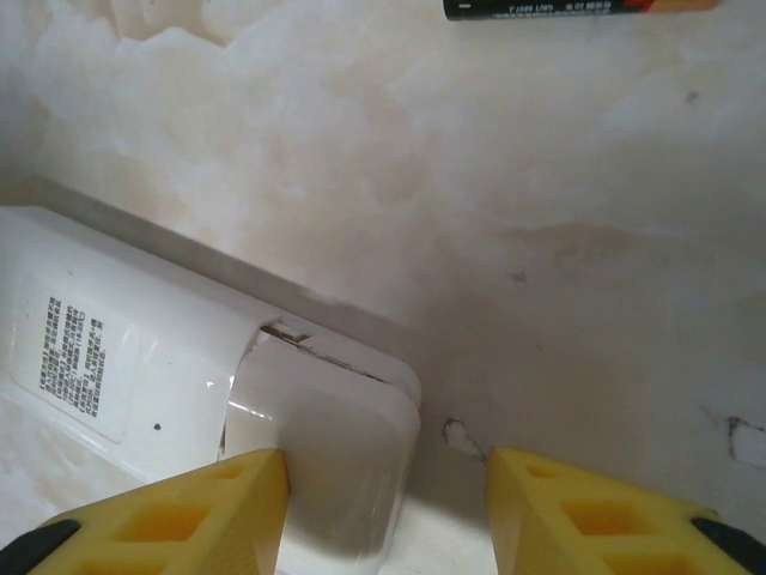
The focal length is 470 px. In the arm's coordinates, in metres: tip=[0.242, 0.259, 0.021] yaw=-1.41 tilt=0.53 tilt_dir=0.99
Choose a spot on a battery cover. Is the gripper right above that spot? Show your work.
Battery cover: pixel (324, 445)
Going straight down, the gripper lands at: (386, 470)
Error right in the picture ≈ -0.010 m
Error up in the picture ≈ 0.008 m
Picture right, in the arm's axes = (cos(yaw), sin(yaw)) = (cos(-1.41), sin(-1.41)) = (0.160, -0.987)
Picture up, in the arm's axes = (-sin(yaw), cos(yaw)) = (0.987, 0.160)
Move = error right · picture right + error up · picture up = -0.010 · (0.160, -0.987) + 0.008 · (0.987, 0.160) = (0.006, 0.011) m
Goal = tip + move = (0.242, 0.259) + (0.006, 0.011) = (0.248, 0.270) m
Length of the move = √(0.006² + 0.011²) = 0.013 m
Lined up (within 0.02 m)? 0.013 < 0.02, so yes
